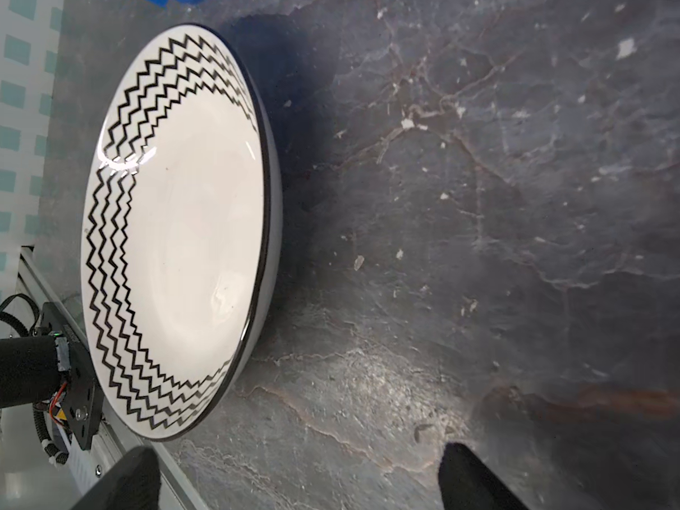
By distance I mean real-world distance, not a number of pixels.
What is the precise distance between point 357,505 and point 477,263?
0.103m

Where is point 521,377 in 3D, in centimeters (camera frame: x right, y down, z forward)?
(5.5, 3.5, 12.2)

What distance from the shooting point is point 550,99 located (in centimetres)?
12.2

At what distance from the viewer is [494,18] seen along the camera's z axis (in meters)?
0.133

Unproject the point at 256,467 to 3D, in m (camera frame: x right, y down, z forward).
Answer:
(-0.044, 0.104, 0.192)

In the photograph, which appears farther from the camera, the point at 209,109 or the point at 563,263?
the point at 209,109

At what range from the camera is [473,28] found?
13.7 centimetres

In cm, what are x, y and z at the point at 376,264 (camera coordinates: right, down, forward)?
(1.3, 0.4, 15.5)

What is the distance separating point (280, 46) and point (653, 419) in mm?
203

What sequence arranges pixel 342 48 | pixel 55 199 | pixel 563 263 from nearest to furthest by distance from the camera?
pixel 563 263, pixel 342 48, pixel 55 199

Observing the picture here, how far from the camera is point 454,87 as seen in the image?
140mm

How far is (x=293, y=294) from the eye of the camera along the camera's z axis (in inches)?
7.18

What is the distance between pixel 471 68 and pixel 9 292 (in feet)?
2.415

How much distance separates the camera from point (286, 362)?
0.183 metres

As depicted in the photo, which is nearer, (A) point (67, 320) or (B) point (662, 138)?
(B) point (662, 138)

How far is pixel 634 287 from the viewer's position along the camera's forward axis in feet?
0.354

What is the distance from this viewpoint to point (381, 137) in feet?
0.516

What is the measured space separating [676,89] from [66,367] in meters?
0.456

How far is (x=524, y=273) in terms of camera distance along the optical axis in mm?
123

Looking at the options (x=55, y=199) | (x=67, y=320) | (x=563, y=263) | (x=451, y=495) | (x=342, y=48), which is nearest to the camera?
(x=451, y=495)

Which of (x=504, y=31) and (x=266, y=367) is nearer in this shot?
(x=504, y=31)

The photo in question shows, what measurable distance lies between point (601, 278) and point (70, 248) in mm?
482

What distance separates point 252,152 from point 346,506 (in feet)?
0.520
